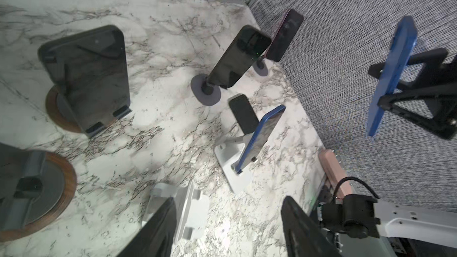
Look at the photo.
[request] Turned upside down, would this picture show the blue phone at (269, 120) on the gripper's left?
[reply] yes
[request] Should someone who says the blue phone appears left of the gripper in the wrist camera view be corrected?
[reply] yes
